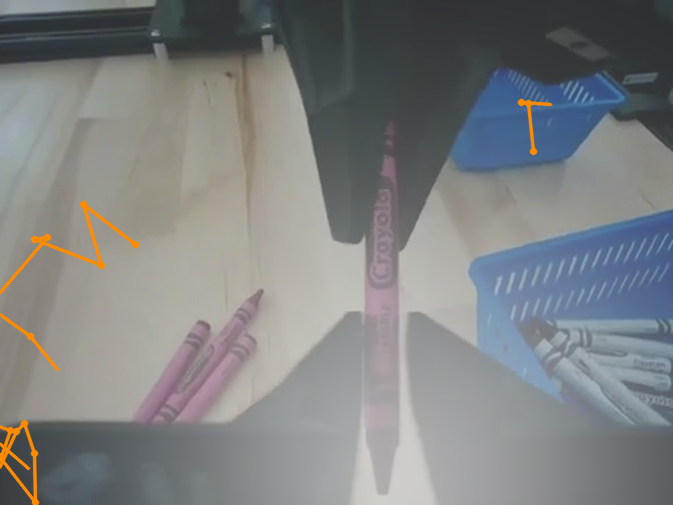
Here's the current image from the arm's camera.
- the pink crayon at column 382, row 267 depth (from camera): 0.107 metres.
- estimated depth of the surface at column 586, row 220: 0.300 metres.
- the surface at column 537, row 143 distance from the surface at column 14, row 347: 0.345 metres.
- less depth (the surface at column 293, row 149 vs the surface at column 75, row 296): The surface at column 75, row 296.
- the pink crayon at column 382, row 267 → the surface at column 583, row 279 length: 0.172 metres.
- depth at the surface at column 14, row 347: 0.239 metres.
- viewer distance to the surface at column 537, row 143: 0.318 metres.
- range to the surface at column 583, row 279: 0.231 metres.
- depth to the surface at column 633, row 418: 0.196 metres.
